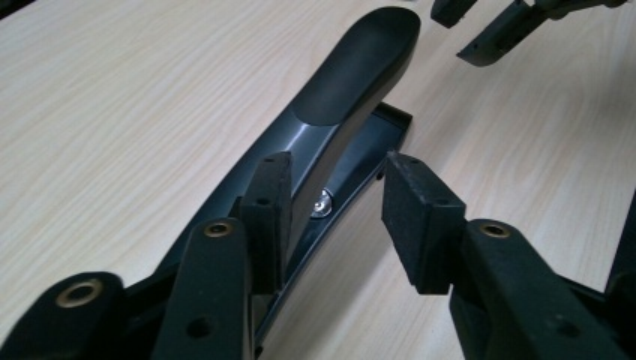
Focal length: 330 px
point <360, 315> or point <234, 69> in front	Point <360, 315>.
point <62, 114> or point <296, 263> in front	Point <296, 263>.
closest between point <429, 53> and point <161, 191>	Point <161, 191>.
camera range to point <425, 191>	8.4 centimeters.
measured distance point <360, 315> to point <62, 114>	30.0 centimeters.
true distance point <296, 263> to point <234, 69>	19.4 centimeters.
